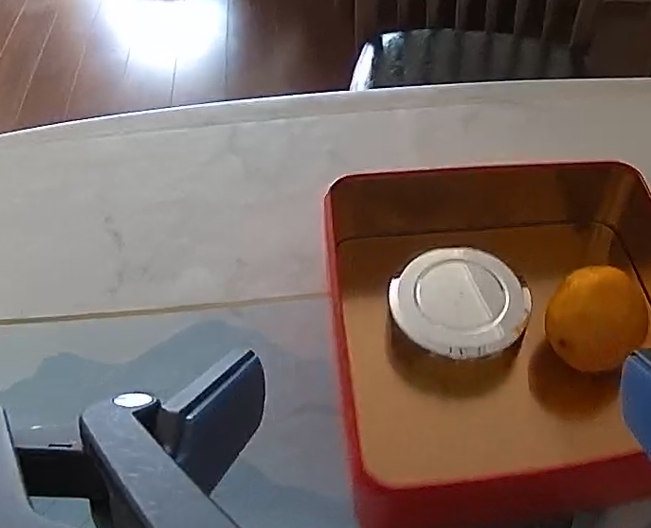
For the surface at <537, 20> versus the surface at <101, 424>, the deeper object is the surface at <537, 20>.
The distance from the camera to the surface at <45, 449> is 0.095 metres.
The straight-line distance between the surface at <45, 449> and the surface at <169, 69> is 1.908 metres.
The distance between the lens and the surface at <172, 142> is 0.496 metres.
